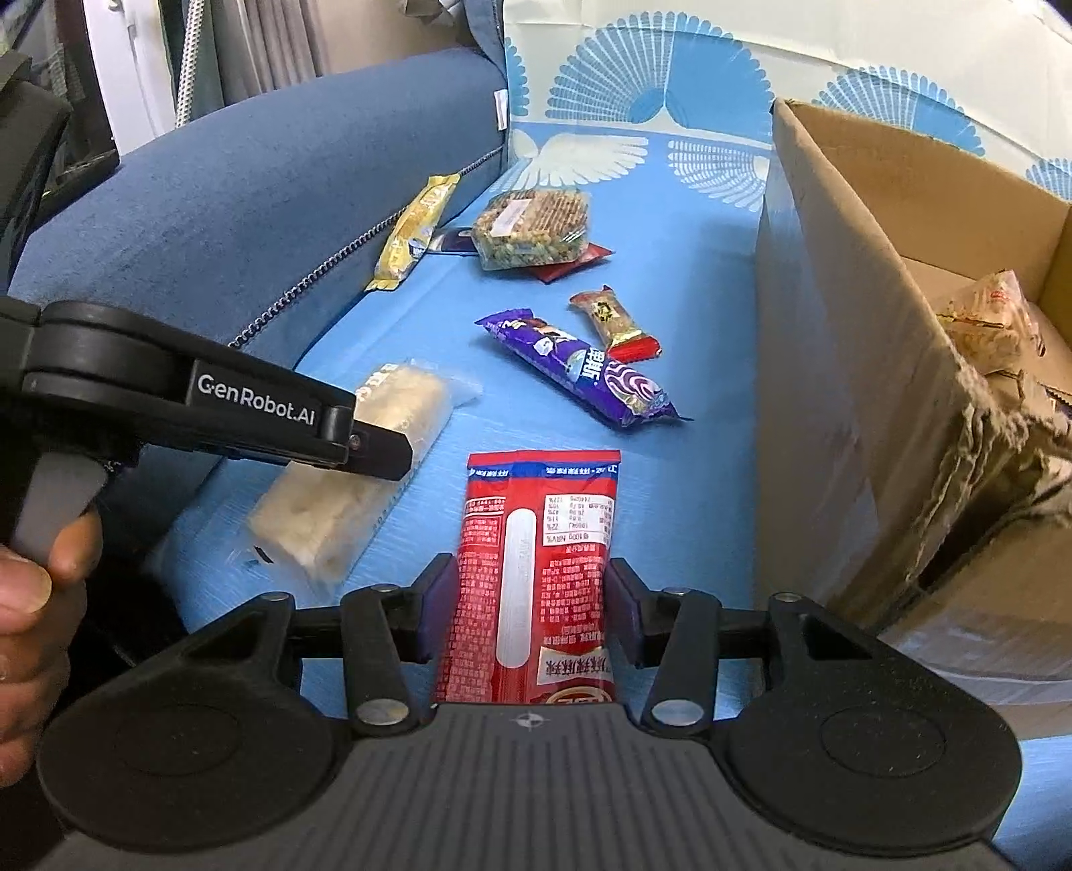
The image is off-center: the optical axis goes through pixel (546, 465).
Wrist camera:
[request] What would the coordinates of the red packet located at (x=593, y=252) be in the camera's reference frame (x right, y down, z forward), in mm?
[reply] (44, -139, 334)
[request] position of the purple candy pack wrt camera, x right, y down, z forward, units mm?
[reply] (41, -24, 220)
